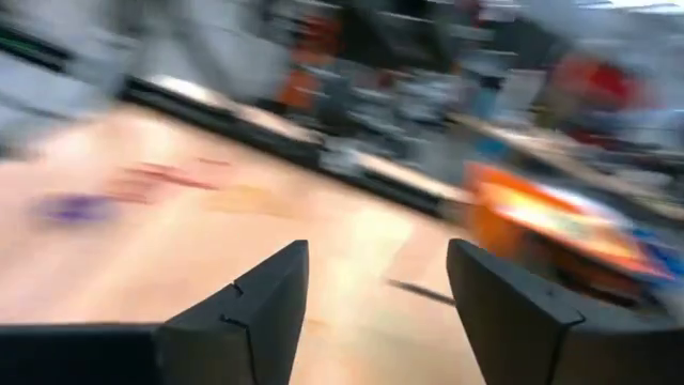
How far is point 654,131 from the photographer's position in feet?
9.301

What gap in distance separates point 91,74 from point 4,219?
0.294 metres

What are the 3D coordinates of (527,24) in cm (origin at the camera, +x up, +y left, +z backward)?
(132.9, -141.7, -267.3)

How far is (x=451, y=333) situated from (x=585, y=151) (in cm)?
305.0

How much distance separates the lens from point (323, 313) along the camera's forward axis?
0.401 m

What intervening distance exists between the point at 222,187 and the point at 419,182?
0.453 meters

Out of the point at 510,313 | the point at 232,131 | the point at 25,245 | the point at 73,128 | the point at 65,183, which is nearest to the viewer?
the point at 510,313

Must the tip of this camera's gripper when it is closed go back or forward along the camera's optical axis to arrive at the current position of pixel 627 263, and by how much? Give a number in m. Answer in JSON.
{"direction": "forward", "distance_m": 0.194}

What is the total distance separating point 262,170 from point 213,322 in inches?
22.25

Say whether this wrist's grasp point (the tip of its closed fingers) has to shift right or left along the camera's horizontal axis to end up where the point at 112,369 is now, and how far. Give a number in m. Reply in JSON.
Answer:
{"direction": "left", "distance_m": 0.035}

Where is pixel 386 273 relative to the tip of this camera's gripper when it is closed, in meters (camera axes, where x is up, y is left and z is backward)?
(-0.094, -0.050, -0.397)

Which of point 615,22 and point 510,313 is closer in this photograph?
point 510,313

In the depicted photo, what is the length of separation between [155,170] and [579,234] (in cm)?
52.5

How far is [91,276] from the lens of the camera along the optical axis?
0.329 m

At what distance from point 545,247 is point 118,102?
68.3 cm

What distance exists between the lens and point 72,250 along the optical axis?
34.3cm

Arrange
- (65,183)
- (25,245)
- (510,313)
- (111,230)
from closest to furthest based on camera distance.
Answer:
(510,313) < (25,245) < (111,230) < (65,183)

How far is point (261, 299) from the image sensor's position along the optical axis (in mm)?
67

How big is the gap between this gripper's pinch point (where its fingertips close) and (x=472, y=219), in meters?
0.246

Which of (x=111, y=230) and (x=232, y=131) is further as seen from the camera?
(x=232, y=131)

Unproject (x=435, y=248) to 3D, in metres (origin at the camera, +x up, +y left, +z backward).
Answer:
(-0.093, -0.161, -0.616)

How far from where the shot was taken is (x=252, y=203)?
0.520m

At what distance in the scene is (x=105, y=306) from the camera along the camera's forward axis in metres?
0.311

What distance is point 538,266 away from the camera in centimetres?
30.2

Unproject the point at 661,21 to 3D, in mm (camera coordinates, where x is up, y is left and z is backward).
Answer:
(1358, -2472, -2708)

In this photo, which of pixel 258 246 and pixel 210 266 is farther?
pixel 258 246

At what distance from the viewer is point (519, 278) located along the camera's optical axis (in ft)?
0.254
